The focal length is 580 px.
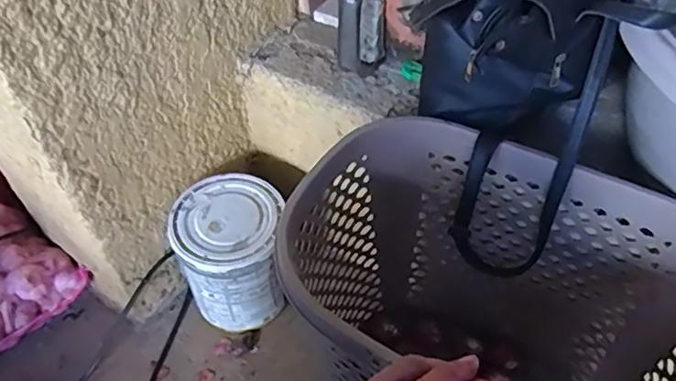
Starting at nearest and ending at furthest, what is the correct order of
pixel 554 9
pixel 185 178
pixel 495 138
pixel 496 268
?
pixel 554 9 → pixel 495 138 → pixel 496 268 → pixel 185 178

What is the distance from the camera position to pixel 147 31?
71.7cm

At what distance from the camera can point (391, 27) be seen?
0.821 metres

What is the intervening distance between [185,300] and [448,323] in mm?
449

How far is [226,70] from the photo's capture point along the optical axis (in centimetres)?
86.4

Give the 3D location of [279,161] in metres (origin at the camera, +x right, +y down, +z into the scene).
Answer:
(-0.099, -0.049, 0.985)

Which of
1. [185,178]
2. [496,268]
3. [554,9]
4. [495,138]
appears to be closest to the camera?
[554,9]

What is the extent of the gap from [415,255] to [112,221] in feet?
1.455

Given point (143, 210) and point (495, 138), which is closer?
point (495, 138)

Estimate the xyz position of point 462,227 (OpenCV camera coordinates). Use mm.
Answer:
(162, 48, 753)

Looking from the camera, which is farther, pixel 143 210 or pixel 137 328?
pixel 137 328

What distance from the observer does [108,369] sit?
36.46 inches

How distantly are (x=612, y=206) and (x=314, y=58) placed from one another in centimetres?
47.1

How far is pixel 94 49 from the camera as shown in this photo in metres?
0.667

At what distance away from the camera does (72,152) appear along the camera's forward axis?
0.706m

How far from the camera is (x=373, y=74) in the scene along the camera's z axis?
0.849 m

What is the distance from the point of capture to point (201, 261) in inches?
31.83

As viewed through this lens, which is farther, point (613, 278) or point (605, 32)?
point (613, 278)

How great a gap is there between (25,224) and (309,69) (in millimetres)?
541

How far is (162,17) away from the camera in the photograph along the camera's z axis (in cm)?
72.8

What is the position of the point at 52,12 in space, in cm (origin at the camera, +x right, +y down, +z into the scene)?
(-29.8, -18.6, 60.4)

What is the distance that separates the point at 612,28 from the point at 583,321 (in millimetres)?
400

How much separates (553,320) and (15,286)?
80.1 cm
